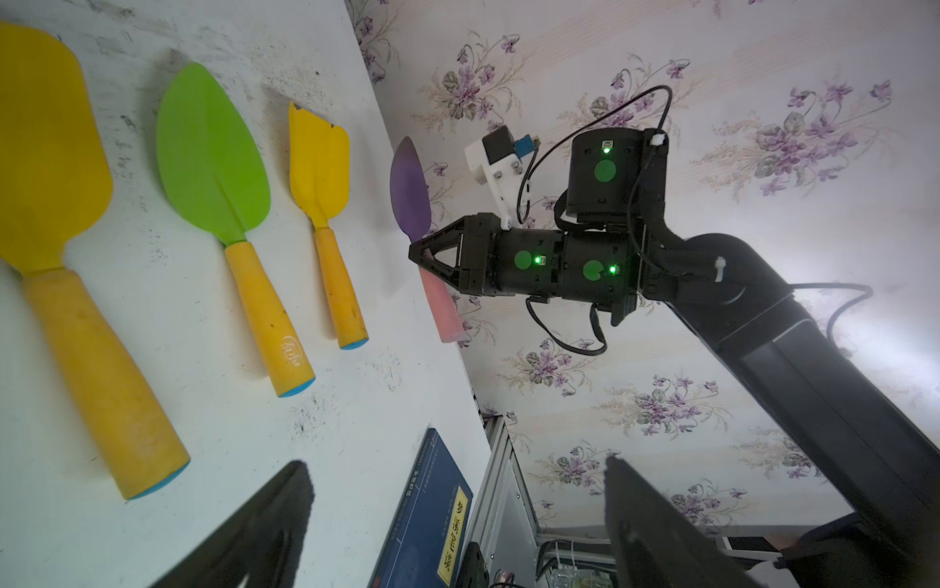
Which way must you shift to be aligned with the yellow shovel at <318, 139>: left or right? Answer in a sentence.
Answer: In the photo, the yellow shovel at <318, 139> is found to the left of the gripper.
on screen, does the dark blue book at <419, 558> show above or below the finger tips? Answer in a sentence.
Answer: In the shot, the dark blue book at <419, 558> is below the finger tips.
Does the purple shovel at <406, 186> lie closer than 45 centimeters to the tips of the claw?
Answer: Yes
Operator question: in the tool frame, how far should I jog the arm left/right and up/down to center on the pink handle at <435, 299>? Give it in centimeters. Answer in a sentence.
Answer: The alignment correction needed for the pink handle at <435, 299> in the gripper frame is 3.0 centimeters to the left and 7.7 centimeters down.
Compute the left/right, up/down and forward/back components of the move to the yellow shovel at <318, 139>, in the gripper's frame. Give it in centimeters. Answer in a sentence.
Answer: The fingertips will meet the yellow shovel at <318, 139> after a gripper-frame move of 13.4 centimeters to the left, 6.7 centimeters up and 26.7 centimeters forward.
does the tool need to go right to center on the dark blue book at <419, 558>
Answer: No
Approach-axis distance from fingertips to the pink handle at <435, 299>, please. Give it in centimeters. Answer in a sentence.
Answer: The axial distance from the jaws to the pink handle at <435, 299> is 24.5 centimeters.
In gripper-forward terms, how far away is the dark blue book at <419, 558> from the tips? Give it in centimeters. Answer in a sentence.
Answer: To be level with the dark blue book at <419, 558>, the gripper must still advance 12.4 centimeters.
